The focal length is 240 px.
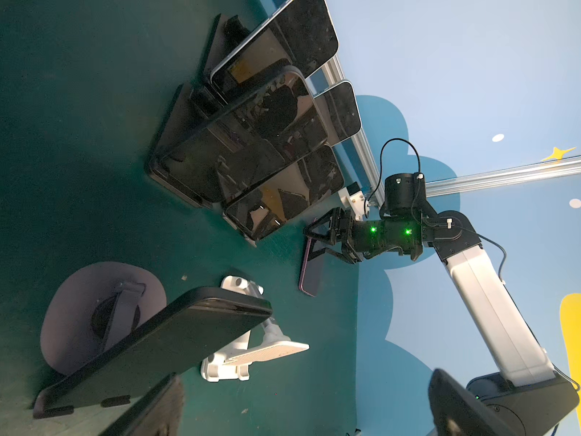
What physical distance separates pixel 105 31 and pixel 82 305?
20.9 cm

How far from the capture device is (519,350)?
0.953ft

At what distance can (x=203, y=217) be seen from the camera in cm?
28.6

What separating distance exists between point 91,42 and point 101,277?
175 millimetres

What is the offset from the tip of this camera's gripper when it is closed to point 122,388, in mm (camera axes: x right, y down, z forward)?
(-128, 58, 88)

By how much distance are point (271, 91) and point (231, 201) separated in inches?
5.27

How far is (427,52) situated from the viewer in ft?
1.639

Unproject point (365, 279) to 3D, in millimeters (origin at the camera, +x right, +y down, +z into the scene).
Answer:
(258, 200, 807)

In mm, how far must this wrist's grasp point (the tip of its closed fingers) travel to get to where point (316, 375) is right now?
454

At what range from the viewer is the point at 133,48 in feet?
0.806

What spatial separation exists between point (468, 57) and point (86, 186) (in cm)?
65.7

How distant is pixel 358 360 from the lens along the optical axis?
704 mm

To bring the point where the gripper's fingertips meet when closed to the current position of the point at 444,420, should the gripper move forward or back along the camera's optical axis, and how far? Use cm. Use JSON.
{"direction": "back", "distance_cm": 1.7}

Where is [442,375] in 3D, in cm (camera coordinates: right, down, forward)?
(5.4, 5.2, 7.9)

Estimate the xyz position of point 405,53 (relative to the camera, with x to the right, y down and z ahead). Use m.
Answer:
(0.236, -0.311, 0.508)

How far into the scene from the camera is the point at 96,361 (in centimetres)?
14.5

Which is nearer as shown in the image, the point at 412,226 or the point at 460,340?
the point at 412,226

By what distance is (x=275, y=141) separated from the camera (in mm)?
217

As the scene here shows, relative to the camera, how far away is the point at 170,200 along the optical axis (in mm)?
256

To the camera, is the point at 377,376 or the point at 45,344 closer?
the point at 45,344

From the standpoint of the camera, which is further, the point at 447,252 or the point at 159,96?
the point at 447,252

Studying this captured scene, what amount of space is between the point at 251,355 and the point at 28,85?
0.858 feet

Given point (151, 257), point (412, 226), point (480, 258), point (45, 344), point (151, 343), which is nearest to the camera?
point (151, 343)

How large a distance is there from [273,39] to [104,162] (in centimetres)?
19.5

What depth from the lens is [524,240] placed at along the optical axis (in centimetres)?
66.1

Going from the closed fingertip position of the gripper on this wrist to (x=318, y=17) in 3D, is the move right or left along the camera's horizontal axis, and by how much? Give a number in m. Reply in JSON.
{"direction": "right", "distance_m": 0.024}

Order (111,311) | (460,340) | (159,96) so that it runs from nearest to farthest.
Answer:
(111,311), (159,96), (460,340)
